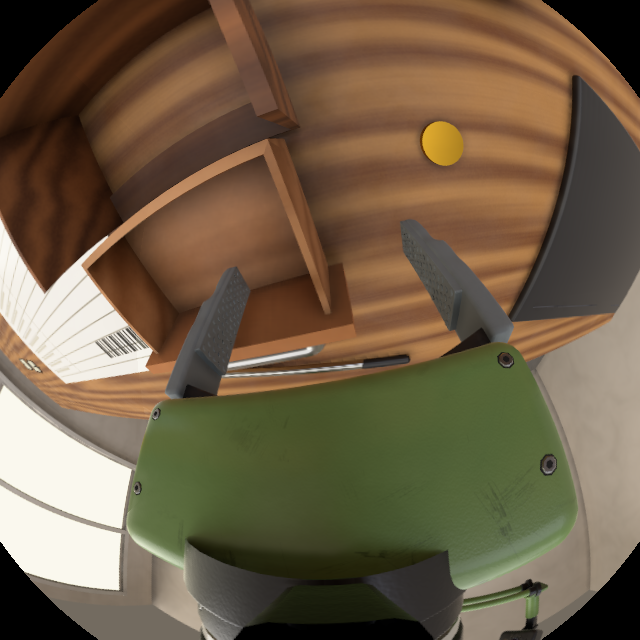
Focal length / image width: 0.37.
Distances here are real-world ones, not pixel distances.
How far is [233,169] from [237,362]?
162mm

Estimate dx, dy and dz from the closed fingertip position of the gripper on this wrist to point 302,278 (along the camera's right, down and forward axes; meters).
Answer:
(-0.013, 0.006, 0.045)

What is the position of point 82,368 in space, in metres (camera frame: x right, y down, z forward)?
(-0.560, 0.114, 0.340)

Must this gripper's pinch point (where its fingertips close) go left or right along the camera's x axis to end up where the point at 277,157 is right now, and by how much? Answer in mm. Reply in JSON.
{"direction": "left", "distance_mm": 19}

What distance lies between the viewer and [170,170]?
127 millimetres

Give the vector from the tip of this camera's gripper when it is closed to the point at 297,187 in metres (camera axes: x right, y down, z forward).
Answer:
(-0.013, -0.040, -0.016)

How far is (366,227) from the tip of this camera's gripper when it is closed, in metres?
0.065

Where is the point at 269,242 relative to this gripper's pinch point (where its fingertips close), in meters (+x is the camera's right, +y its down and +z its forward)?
(-0.037, -0.019, 0.025)

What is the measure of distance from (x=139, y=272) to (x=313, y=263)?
165mm

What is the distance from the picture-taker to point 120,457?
179.6 centimetres

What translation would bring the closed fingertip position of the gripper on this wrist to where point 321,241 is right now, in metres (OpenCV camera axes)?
(0.002, -0.026, 0.047)

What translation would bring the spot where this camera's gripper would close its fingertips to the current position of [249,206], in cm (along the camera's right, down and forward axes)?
(-4.8, -4.0, 0.4)

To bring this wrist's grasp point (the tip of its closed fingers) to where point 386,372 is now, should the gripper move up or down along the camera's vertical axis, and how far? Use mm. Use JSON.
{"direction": "down", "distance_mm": 51}

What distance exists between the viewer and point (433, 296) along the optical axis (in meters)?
0.100

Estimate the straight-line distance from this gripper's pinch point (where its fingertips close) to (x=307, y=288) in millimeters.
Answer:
37

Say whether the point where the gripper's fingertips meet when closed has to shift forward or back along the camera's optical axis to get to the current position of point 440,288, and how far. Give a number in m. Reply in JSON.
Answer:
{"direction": "back", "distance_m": 0.054}

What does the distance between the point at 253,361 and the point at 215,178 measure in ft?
0.504

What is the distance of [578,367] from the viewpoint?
119.7 centimetres

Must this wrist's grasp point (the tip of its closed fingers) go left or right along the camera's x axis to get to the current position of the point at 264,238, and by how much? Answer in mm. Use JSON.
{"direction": "left", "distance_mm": 41}

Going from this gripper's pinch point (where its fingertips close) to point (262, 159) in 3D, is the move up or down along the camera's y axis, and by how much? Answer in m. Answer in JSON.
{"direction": "up", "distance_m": 0.064}
